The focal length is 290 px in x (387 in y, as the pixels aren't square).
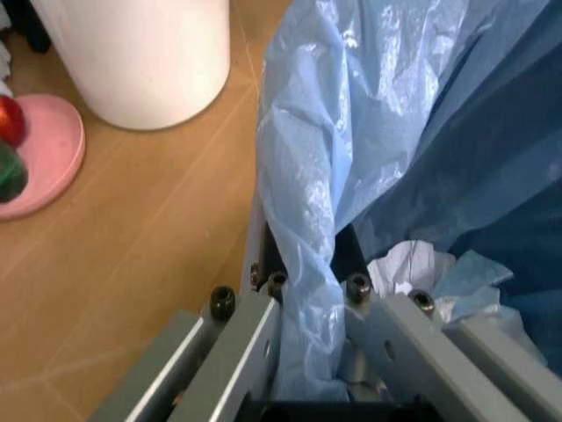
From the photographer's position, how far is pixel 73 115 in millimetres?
556

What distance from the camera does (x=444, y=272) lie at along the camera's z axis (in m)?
0.227

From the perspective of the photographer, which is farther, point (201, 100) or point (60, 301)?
point (201, 100)

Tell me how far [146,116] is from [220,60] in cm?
17.5

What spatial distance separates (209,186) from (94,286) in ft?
0.750

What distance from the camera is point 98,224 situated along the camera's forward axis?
50.1cm

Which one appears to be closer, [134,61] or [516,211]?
[516,211]

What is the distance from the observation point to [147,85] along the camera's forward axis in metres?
0.517

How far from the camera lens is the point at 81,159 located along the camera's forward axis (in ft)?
1.740

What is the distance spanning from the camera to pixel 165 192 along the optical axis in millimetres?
538

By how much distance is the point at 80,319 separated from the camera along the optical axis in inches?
17.27

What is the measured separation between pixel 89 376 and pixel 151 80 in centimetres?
37.5

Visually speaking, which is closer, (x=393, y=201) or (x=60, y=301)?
(x=393, y=201)

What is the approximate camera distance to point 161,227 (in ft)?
1.674

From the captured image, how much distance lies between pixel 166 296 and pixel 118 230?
0.131m

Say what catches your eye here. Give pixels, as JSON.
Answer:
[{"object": "crinkly light-blue bag", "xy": [396, 132]}]

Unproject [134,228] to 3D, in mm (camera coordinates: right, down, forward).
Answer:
(-257, 20, 504)

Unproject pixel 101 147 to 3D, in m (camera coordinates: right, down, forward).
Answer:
(-0.355, -0.098, 0.563)
